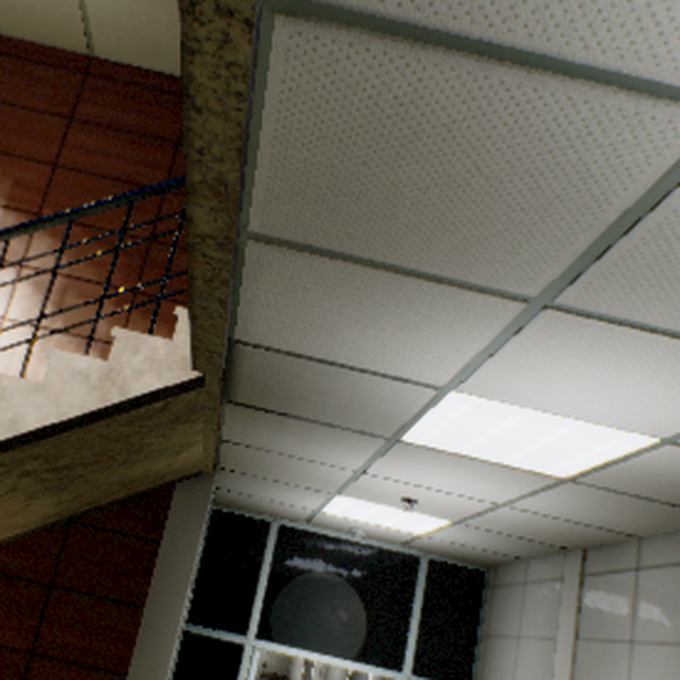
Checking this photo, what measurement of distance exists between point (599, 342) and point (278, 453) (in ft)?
9.75

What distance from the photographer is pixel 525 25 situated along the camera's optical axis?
1.61 metres

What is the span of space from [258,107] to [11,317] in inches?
201

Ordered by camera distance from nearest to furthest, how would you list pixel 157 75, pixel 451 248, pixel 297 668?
pixel 451 248, pixel 157 75, pixel 297 668

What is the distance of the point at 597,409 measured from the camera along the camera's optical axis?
347 cm

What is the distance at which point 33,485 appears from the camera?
4.45m

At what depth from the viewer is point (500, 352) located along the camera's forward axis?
3.09m

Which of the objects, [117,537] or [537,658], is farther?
[537,658]

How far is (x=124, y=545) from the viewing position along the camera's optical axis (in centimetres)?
592

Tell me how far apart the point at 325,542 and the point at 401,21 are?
7078 millimetres

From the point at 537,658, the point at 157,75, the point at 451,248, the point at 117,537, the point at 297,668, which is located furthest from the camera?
the point at 297,668

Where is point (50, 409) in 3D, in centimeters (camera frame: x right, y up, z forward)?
(-136, -33, 354)

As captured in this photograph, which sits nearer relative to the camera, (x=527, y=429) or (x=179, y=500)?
(x=527, y=429)

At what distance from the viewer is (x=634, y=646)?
17.6 ft

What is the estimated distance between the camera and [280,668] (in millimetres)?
22411

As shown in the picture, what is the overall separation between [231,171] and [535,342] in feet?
4.54

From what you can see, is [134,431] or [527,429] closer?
[527,429]

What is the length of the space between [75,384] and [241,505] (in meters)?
4.53

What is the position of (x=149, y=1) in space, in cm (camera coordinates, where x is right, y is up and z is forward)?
(-161, 278, 661)

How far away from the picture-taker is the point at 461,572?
830cm

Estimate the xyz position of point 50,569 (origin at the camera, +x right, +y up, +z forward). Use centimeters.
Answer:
(-224, -178, 576)

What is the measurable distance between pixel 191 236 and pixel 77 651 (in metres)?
4.39

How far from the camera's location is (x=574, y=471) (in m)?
4.40
